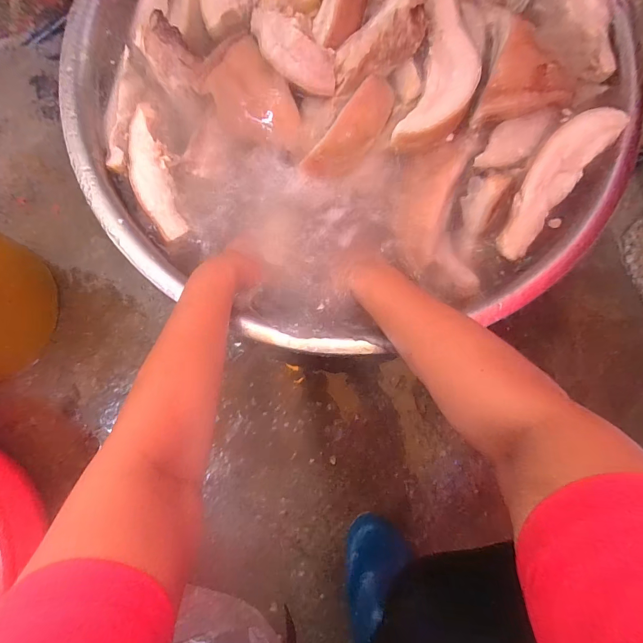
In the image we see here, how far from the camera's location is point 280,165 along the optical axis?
425 millimetres

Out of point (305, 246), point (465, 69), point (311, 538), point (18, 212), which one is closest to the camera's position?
point (305, 246)

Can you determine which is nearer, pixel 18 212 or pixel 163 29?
pixel 163 29

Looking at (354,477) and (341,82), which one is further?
(354,477)

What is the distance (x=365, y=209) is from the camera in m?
0.42

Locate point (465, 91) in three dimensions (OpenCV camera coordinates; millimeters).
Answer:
(154, -247, 426)

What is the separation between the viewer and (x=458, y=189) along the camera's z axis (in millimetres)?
435

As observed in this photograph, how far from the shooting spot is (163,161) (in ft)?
1.42

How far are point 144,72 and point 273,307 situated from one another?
353mm

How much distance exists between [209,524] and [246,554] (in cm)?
7.0

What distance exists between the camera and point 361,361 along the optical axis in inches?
21.77

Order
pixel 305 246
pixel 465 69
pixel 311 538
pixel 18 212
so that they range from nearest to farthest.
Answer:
1. pixel 305 246
2. pixel 465 69
3. pixel 311 538
4. pixel 18 212

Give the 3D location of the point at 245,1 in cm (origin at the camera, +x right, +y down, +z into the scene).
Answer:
(-9.5, -38.3, 45.7)

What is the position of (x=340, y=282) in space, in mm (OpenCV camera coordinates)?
(17, -39, 381)

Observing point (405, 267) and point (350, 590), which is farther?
point (350, 590)

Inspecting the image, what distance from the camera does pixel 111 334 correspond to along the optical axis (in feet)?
1.82

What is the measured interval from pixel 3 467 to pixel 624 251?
3.238 feet

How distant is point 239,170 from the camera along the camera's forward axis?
1.412ft

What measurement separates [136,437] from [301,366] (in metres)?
0.35

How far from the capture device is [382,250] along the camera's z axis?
412 mm

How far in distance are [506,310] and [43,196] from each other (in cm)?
73.0

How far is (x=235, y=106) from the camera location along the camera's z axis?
1.472ft

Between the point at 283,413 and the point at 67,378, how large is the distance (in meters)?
0.36
